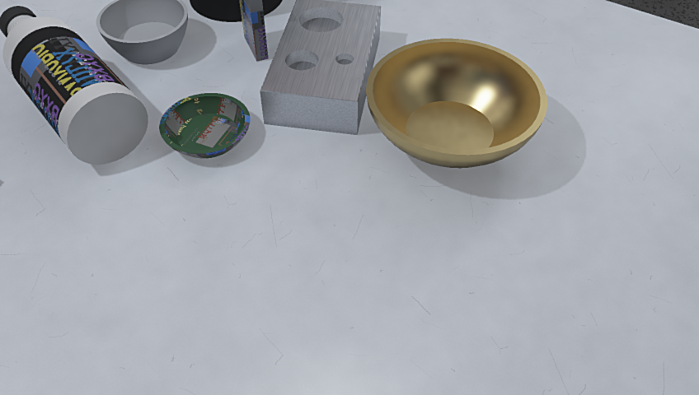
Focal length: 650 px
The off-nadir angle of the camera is 41 deg.
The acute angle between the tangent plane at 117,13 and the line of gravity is 18 deg.
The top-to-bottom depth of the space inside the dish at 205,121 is 1cm.
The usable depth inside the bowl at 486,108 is 4cm.
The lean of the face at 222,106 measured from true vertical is 34 deg.
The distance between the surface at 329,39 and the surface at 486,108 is 14cm.
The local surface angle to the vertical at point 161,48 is 21 deg.
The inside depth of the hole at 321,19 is 1cm.
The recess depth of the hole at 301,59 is 1cm.
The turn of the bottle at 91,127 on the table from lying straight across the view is 50 deg.
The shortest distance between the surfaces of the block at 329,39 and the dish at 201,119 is 1cm.
